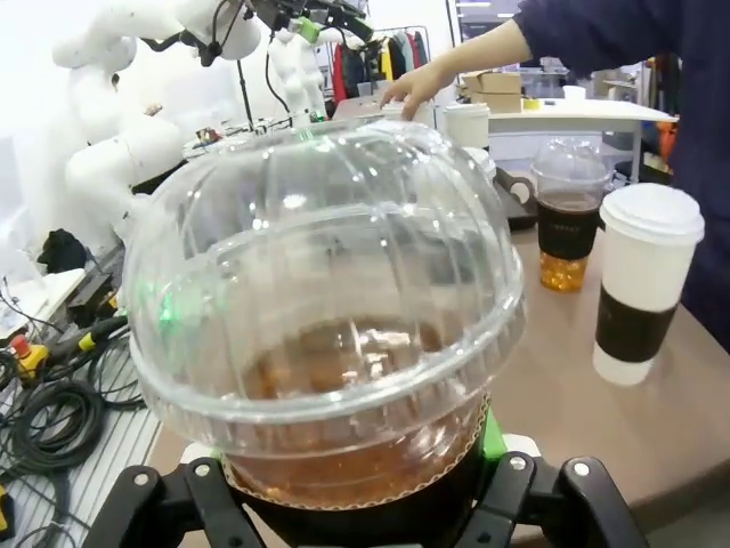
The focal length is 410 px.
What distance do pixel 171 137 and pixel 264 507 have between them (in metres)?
0.783

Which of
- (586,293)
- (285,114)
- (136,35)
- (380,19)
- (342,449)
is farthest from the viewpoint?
(380,19)

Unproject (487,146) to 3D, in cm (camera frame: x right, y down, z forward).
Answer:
(22.8, -25.8, 72.5)

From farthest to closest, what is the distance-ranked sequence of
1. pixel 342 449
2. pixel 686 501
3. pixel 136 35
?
pixel 136 35 → pixel 686 501 → pixel 342 449

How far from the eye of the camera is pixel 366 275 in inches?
3.05

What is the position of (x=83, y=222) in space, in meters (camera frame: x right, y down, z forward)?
(-2.200, -0.486, 2.671)

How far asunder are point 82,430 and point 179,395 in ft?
2.172

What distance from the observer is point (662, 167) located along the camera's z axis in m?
2.220

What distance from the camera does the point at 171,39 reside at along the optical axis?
619mm

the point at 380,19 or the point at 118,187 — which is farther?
the point at 380,19

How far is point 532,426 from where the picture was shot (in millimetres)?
307

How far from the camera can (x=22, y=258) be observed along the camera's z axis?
85.8 centimetres

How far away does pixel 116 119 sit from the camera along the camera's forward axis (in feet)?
2.163

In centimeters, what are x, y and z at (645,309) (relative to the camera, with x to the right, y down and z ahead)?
(22.0, 2.0, 27.4)

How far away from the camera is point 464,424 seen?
8.7 centimetres

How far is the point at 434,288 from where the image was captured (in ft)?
0.257

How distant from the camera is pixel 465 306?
0.262 ft

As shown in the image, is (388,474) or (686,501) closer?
(388,474)

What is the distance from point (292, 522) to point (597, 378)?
34.1 cm

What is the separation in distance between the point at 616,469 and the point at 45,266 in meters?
3.027

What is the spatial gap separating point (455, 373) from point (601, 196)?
16.28 inches

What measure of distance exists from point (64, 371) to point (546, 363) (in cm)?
80.9

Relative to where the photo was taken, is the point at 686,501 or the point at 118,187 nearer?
the point at 686,501
